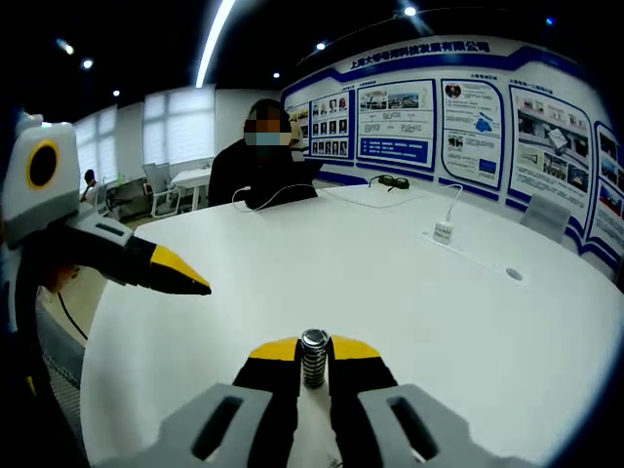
Prompt: Where in the image do you see a silver coil spring, and how far from the camera (in cm)?
Response: (313, 369), 11.0 cm

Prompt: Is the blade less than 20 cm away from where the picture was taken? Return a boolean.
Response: no blade in this image

Prompt: Is the surface at (400, 262) further back in the scene than the surface at (198, 92)? Return a boolean.
Response: false

